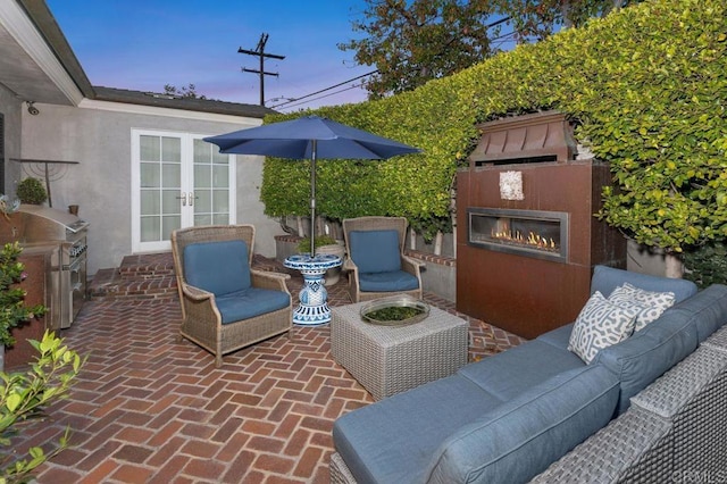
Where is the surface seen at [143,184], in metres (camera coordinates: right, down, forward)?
(-4.37, -1.14, 7.64)

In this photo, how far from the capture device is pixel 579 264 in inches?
149

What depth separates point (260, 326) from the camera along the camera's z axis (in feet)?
13.0

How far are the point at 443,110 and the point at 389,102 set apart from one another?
1283 mm

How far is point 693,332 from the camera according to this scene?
1984 millimetres

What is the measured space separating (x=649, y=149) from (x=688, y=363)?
2373 millimetres

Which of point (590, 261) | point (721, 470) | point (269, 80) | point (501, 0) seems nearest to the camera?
point (721, 470)

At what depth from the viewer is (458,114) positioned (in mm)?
5199

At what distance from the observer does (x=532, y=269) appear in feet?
14.0

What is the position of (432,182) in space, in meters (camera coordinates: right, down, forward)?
(1.01, -0.88, 5.66)

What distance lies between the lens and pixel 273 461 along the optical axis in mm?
2365

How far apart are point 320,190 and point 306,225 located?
1.44 meters

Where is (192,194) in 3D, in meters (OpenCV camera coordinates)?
(-3.64, -1.00, 8.20)

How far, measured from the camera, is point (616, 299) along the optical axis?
269 cm

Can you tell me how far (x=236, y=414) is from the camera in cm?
287

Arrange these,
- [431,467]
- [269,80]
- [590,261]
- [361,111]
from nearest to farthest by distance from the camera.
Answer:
[431,467], [590,261], [361,111], [269,80]

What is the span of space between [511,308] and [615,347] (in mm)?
2944

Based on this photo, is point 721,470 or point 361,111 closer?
point 721,470

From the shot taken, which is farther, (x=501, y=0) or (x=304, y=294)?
(x=501, y=0)

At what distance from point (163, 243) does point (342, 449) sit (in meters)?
7.37

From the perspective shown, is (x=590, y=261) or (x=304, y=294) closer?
(x=590, y=261)

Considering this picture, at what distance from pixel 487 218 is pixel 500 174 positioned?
0.66 metres

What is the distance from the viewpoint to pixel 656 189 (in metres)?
3.42
